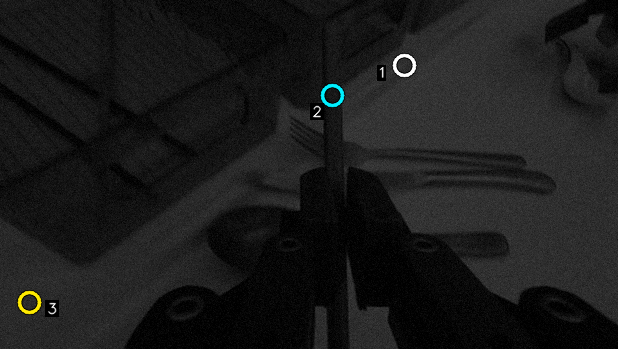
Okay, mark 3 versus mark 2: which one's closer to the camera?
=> Mark 2
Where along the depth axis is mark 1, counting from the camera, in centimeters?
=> About 30.3cm
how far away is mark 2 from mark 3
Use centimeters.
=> About 17.6cm
